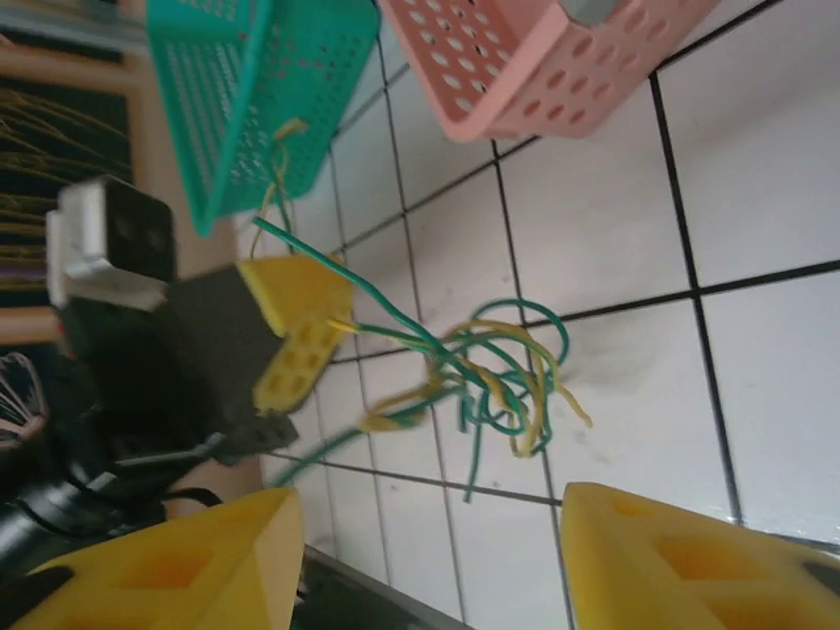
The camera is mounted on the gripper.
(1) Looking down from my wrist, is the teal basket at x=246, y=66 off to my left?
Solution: yes
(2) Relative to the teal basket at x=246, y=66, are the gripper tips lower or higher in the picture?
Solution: lower
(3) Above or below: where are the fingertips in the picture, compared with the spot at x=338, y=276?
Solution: below
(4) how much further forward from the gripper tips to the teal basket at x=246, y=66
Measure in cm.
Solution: ~31.1 cm
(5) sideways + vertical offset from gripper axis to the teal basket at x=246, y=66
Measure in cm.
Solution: left: 11.8 cm, up: 7.1 cm
